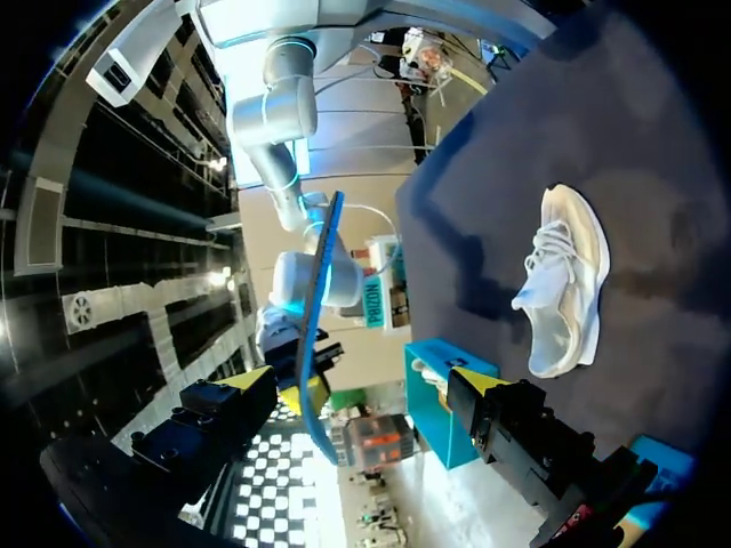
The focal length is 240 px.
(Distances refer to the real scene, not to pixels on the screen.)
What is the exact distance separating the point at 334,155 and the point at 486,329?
83.45 inches

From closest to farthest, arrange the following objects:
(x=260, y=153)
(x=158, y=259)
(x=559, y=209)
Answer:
(x=559, y=209), (x=260, y=153), (x=158, y=259)

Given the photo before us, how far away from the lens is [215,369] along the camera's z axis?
5339 mm

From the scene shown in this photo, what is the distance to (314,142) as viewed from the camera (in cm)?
210.9

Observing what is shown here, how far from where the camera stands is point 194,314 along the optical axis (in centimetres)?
488.2

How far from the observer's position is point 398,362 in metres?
2.774

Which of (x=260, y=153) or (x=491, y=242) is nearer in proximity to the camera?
(x=260, y=153)

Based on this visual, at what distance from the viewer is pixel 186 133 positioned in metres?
3.867

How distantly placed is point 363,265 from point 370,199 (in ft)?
2.130

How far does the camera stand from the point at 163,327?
3.639 meters

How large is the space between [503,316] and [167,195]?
5924 mm

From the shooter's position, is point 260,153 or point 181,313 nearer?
point 260,153

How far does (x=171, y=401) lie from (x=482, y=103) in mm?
5972

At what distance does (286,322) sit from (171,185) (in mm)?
5802

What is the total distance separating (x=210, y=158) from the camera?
5091 millimetres

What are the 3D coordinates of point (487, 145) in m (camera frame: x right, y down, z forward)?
(0.282, -0.306, 0.436)

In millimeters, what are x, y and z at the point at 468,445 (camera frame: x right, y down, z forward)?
(283, 446, 489)

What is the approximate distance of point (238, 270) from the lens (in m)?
6.592

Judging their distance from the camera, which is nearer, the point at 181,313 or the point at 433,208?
the point at 433,208

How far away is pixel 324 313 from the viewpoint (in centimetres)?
248.7

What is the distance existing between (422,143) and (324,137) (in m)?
1.020

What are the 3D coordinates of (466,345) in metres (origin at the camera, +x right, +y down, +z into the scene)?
(0.307, 0.195, 0.654)

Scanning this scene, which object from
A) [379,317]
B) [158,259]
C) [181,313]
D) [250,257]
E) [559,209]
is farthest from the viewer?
[181,313]
